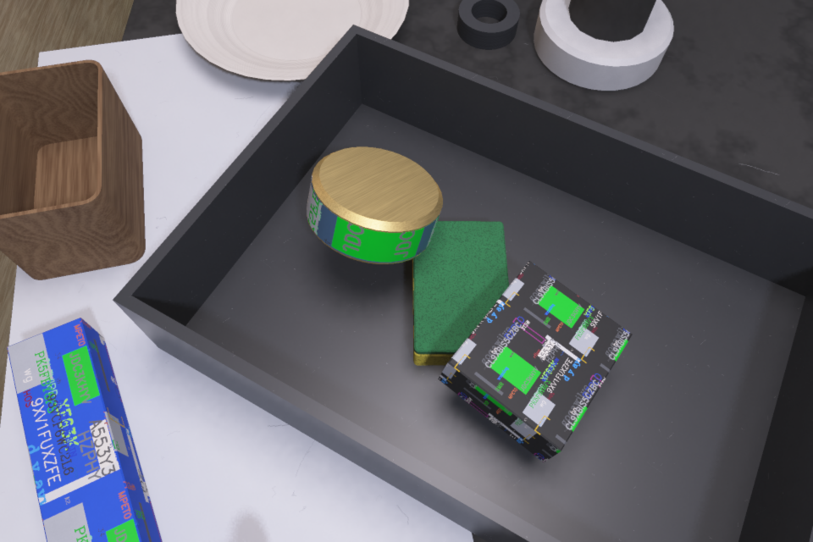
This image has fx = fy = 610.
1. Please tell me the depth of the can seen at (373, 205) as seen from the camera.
14.5 in
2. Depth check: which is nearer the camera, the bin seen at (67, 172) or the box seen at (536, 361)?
The box
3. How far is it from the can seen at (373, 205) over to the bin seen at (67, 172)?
10.6 in
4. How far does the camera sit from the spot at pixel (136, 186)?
17.9 in
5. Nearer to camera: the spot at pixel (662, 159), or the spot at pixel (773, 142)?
The spot at pixel (662, 159)
